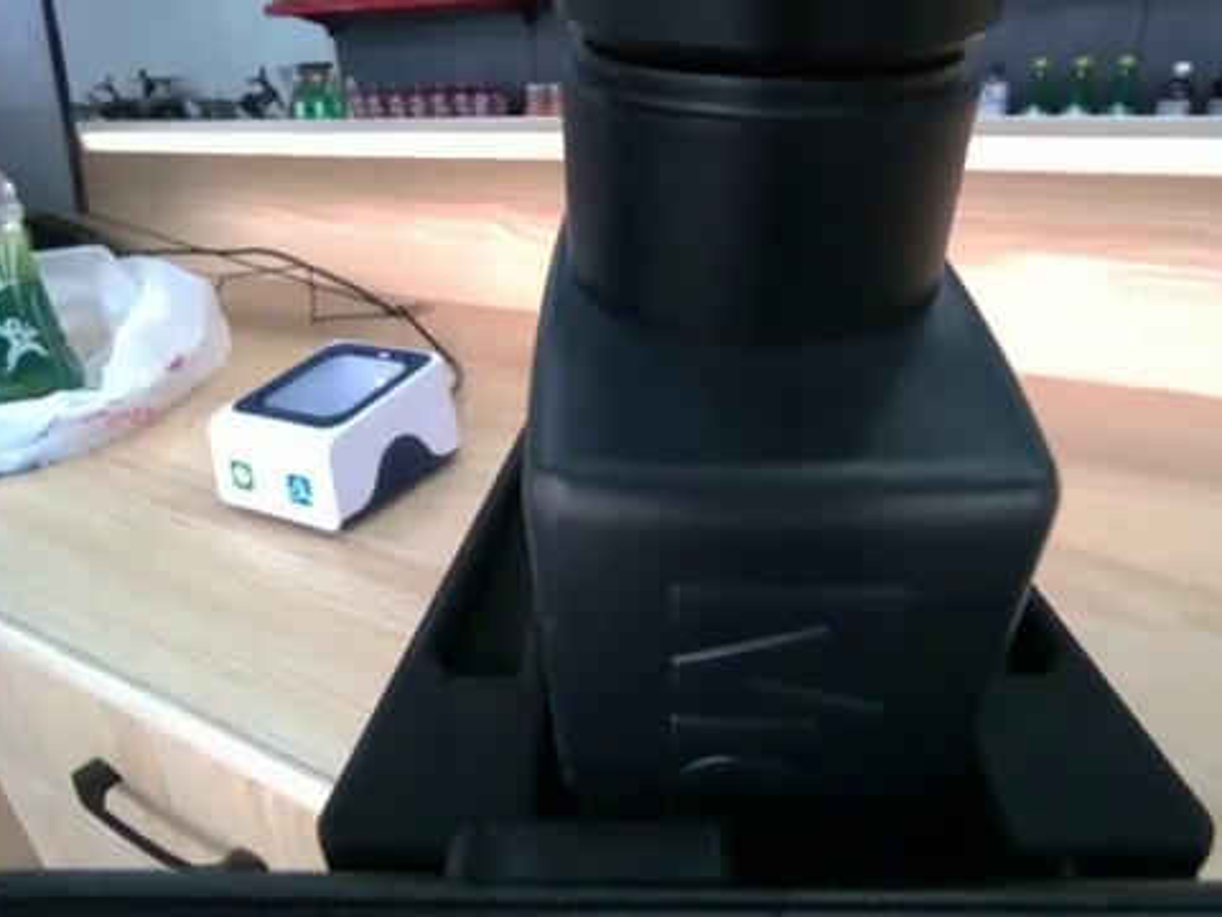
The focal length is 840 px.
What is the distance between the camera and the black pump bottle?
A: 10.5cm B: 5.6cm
B
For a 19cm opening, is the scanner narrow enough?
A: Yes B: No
A
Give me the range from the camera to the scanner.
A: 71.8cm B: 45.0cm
B
